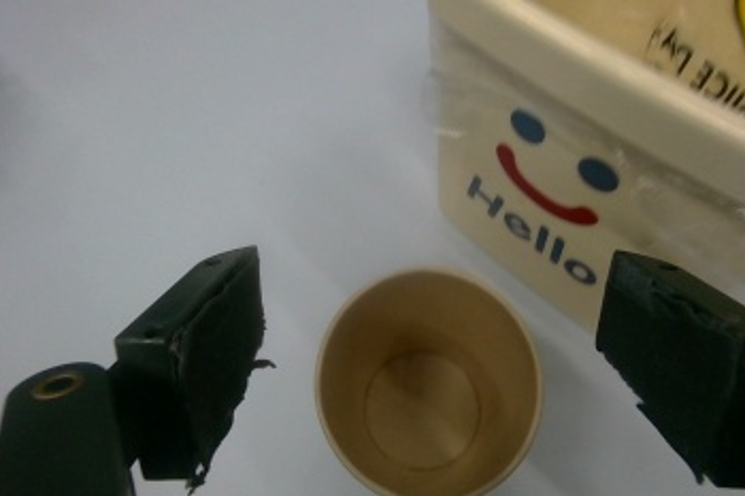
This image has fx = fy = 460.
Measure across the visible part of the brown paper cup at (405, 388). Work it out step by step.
Real size ~ 7.1 cm
Opposite edges: (318, 388), (539, 388)
Apparent size = 539 - 318 = 221 px
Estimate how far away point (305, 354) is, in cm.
23.2
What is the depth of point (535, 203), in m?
0.182
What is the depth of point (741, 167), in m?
0.107
